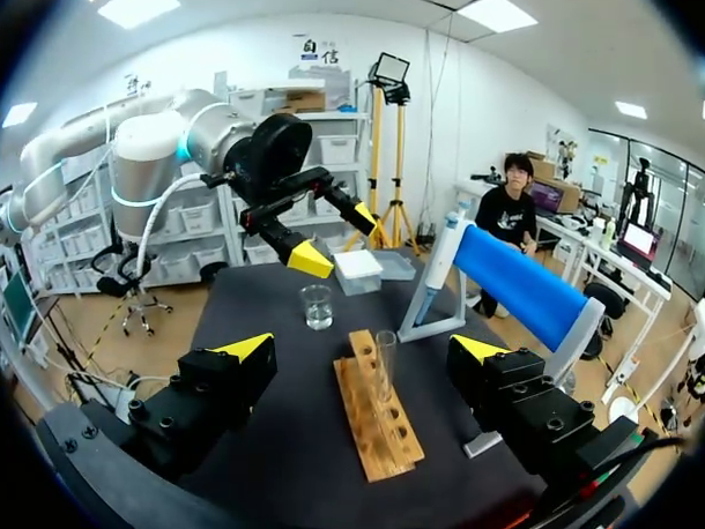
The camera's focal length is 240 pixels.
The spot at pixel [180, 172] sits 1.49 m from the camera.
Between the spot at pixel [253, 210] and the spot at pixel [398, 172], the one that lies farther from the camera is the spot at pixel [398, 172].
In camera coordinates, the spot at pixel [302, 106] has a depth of 1.68 m.
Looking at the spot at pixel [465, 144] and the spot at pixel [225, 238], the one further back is the spot at pixel [465, 144].
